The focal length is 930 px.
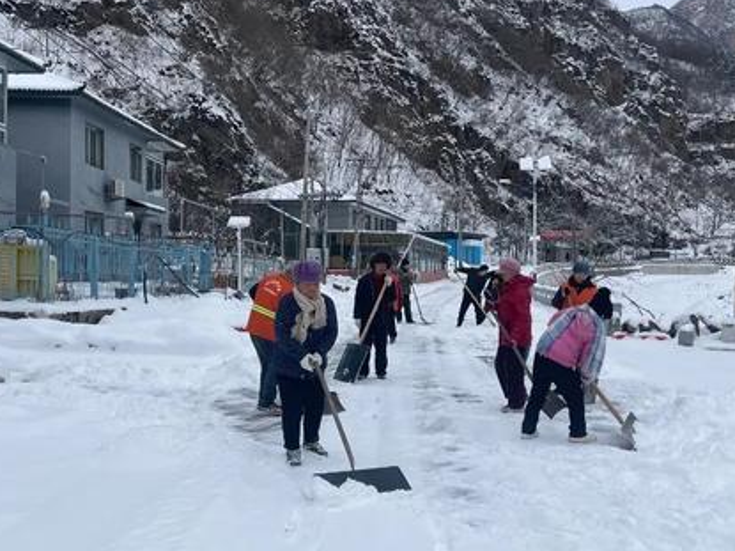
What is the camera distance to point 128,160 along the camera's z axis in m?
34.6

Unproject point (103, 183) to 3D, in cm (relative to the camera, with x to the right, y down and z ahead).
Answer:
(-899, -313, 3199)

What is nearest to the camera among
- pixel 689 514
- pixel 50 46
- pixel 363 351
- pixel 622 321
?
pixel 689 514

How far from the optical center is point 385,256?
39.5 ft

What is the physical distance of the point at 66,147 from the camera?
2923 centimetres

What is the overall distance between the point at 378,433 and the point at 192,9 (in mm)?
65319

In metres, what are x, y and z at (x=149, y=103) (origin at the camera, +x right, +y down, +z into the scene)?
(-13.19, -10.38, 56.98)

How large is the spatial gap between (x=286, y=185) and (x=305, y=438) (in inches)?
2054

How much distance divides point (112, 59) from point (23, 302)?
47049 mm

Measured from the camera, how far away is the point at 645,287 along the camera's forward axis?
42.9 m

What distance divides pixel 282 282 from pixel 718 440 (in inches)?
167

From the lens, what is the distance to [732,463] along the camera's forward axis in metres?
7.12

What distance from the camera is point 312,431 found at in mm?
7520

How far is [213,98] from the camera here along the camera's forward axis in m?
61.5

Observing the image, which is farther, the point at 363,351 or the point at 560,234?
the point at 560,234

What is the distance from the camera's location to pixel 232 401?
1023 cm

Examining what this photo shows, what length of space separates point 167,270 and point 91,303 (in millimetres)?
5304

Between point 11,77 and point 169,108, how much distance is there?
92.0ft

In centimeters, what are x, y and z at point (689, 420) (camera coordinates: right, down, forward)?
(308, 139, 877)

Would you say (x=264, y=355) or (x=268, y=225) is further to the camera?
(x=268, y=225)

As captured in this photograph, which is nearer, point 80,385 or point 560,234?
point 80,385

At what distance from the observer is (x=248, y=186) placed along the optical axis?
2408 inches

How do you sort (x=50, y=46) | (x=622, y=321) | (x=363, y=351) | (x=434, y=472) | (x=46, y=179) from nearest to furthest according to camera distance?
(x=434, y=472), (x=363, y=351), (x=622, y=321), (x=46, y=179), (x=50, y=46)
